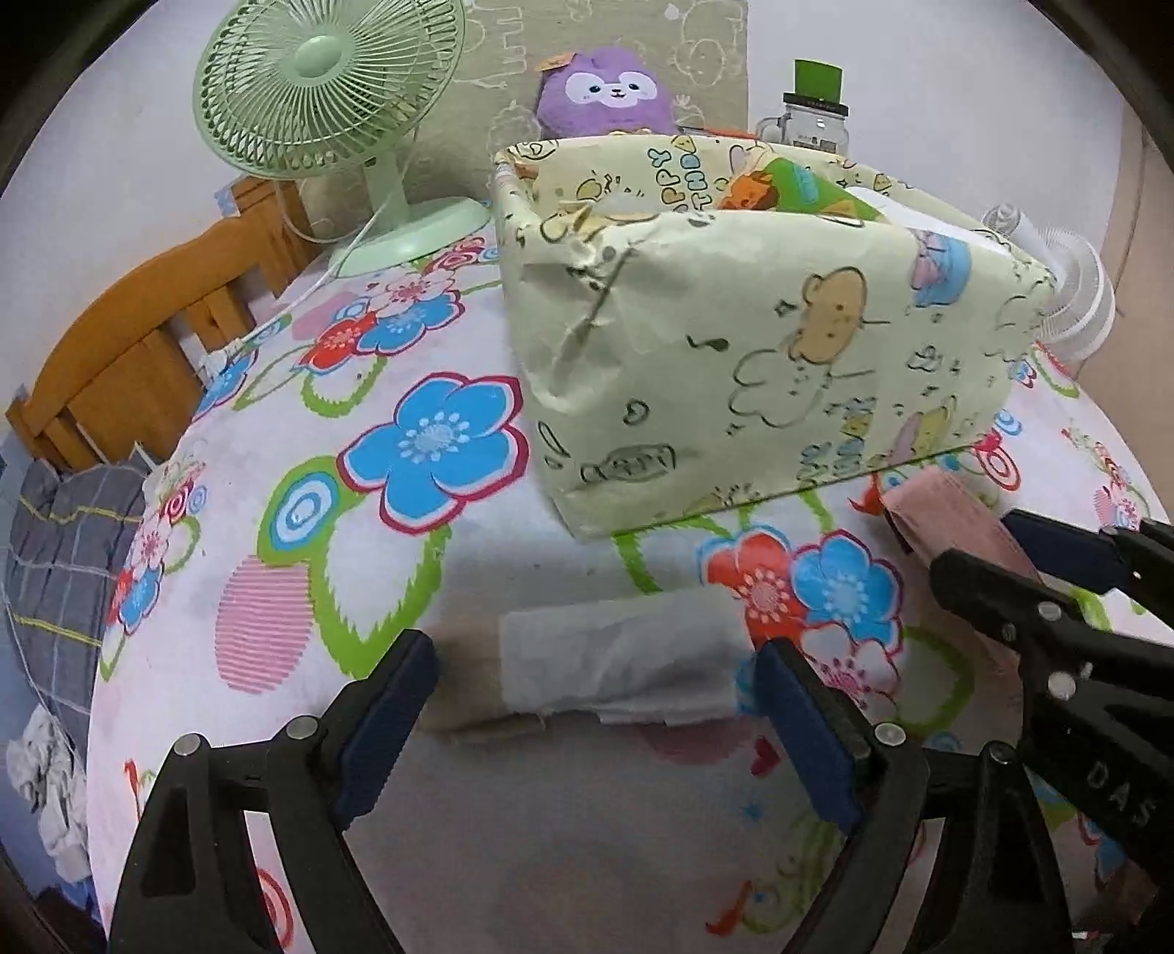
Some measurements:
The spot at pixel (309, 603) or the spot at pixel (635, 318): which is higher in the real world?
spot at pixel (635, 318)
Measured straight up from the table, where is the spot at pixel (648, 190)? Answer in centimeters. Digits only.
7.0
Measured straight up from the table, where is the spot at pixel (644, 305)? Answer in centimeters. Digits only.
8.6
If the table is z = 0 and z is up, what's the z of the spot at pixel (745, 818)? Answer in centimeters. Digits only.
0.0
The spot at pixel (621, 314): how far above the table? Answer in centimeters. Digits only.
8.4
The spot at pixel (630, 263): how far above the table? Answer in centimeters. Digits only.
9.4
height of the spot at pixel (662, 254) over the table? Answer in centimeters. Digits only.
9.5
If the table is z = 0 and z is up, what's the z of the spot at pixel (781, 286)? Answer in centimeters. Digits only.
8.7
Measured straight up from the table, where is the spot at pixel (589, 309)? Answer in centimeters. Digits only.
8.6
